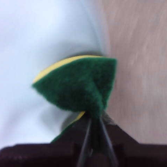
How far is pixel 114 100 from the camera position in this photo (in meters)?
0.231

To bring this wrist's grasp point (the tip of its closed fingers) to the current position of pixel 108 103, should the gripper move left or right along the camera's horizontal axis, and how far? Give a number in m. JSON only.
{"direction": "right", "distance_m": 0.028}

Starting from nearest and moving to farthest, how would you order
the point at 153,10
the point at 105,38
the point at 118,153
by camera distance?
1. the point at 118,153
2. the point at 105,38
3. the point at 153,10

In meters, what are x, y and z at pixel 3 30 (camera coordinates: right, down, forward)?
(-0.093, -0.062, 0.192)

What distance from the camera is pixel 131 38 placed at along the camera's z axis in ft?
0.815

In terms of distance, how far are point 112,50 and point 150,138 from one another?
5.90 inches

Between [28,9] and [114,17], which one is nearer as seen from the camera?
[28,9]

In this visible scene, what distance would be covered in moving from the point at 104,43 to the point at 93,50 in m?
0.021

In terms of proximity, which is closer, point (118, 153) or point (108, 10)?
point (118, 153)

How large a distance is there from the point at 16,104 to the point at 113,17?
0.186 m

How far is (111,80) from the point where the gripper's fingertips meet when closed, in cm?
5.1

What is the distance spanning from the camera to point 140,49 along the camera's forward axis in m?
0.251

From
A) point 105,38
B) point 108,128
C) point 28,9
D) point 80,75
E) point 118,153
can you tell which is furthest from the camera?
point 105,38

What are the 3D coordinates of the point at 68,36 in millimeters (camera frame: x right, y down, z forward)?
(-21, -63, 213)

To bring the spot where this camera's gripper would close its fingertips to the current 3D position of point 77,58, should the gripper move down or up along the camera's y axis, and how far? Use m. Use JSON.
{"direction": "up", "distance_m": 0.054}

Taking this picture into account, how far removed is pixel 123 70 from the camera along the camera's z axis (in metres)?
0.239

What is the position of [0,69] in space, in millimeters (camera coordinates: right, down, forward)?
(-95, -16, 188)

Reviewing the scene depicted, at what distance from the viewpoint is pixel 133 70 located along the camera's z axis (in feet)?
0.802

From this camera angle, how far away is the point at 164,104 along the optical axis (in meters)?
0.254

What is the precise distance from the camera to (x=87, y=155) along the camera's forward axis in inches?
3.93

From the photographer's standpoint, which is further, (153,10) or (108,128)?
(153,10)

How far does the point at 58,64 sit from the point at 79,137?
11.1 centimetres

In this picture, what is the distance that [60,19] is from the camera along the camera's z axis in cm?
20.9

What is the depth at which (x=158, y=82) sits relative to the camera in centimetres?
25.5

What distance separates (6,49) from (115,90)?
0.503 feet

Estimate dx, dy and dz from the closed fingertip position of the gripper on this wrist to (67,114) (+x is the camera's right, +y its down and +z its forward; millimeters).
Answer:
(-30, 14, 66)

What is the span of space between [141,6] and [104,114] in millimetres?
219
